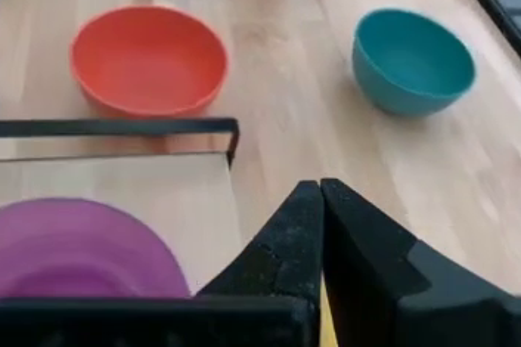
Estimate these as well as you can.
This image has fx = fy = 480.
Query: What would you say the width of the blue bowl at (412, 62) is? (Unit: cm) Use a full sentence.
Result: From the image, the width of the blue bowl at (412, 62) is estimated at 14.6 cm.
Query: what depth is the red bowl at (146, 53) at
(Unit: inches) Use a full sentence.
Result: In this image, the depth of the red bowl at (146, 53) is roughly 20.2 in.
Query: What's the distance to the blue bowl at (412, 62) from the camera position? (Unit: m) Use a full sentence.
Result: The distance from the camera to the blue bowl at (412, 62) is 0.611 m.
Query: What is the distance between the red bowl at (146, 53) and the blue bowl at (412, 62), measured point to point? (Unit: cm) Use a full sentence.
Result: Going straight from the red bowl at (146, 53) to the blue bowl at (412, 62) covers 32.9 cm.
